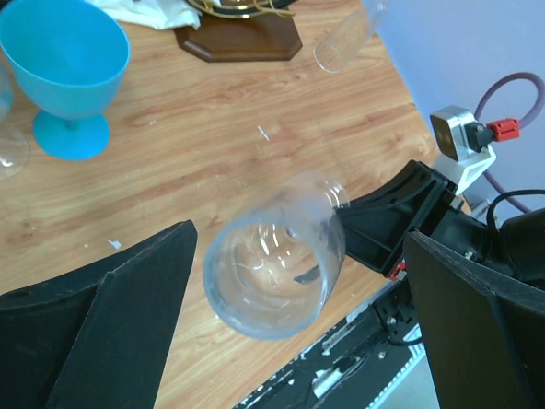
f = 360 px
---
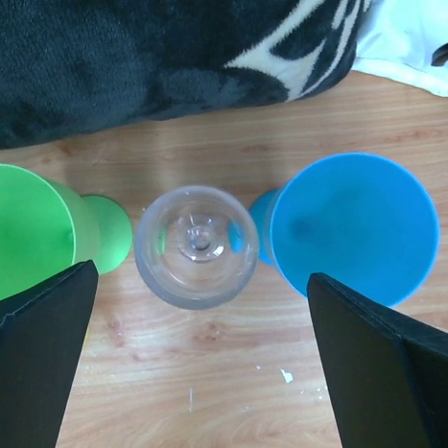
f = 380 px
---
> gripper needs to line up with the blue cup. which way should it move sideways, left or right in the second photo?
right
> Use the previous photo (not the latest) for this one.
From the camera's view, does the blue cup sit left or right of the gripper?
left
